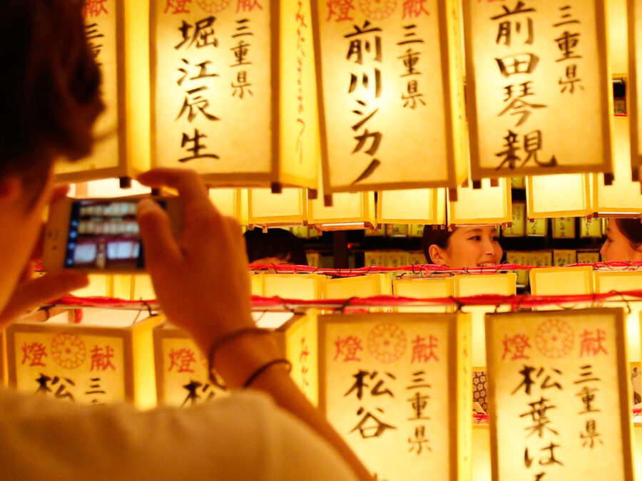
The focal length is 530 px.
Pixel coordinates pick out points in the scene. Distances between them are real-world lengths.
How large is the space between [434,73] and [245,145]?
65cm

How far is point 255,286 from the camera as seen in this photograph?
349 cm

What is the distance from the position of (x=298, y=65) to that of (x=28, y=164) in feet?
4.42

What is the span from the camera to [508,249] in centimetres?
796

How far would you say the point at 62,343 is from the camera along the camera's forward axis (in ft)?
6.06

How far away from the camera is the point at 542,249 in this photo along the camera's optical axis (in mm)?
7736

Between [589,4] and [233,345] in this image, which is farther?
[589,4]

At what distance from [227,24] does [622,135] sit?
7.11ft

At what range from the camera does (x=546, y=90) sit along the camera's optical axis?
5.31 feet

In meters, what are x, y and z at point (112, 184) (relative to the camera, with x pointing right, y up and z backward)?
(-1.00, 0.27, -2.59)

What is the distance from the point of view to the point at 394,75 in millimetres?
1703

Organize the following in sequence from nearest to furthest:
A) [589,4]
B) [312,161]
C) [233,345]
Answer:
[233,345]
[589,4]
[312,161]

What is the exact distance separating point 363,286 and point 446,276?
0.71m

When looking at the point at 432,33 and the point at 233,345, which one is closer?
the point at 233,345

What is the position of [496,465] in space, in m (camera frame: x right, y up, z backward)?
(0.57, -0.74, -1.69)

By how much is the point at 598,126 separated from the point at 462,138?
1.74 ft

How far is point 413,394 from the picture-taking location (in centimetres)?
168

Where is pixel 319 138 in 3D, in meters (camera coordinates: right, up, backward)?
(0.00, 0.35, -1.80)

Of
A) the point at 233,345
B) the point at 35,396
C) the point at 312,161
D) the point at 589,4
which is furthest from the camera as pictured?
the point at 312,161

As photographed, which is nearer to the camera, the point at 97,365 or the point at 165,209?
the point at 165,209

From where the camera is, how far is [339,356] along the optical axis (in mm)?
1736

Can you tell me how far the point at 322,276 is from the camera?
3.25m

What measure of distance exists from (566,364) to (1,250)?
1.57 metres
